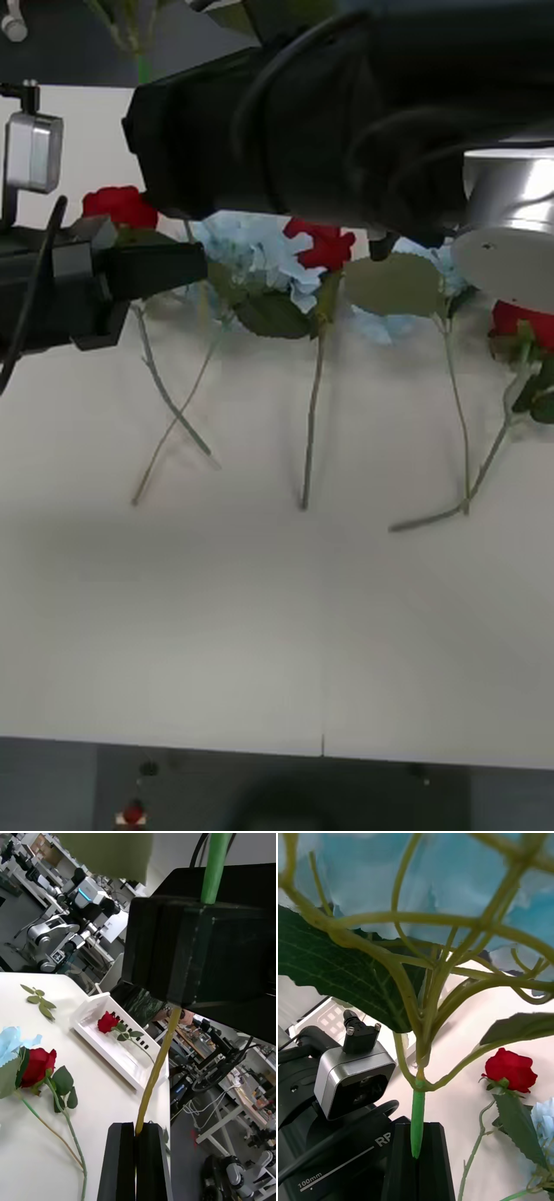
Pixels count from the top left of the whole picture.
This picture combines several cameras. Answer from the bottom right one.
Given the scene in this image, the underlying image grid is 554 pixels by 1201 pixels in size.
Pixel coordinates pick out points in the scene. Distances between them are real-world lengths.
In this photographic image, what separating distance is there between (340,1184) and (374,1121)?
0.045 m

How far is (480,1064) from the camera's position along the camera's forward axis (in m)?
0.463

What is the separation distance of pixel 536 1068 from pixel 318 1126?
1.285 feet

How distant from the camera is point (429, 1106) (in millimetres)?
453

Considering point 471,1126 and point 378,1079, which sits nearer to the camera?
point 378,1079

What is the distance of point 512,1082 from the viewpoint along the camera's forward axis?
1.197 feet

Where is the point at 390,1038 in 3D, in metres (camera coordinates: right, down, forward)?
(-0.059, 0.056, 0.596)

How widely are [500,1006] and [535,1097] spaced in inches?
8.63

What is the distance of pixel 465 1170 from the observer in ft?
1.176

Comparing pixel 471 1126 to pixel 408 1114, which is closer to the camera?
pixel 471 1126

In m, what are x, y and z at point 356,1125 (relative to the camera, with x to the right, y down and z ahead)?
(-0.041, 0.078, 0.163)

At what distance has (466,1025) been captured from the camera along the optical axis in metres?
0.536

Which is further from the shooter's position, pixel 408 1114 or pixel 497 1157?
pixel 408 1114

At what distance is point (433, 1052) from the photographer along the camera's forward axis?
1.732ft

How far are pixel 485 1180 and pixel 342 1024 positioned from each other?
52.8 cm

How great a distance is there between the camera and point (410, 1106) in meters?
0.468

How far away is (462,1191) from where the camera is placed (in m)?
0.346
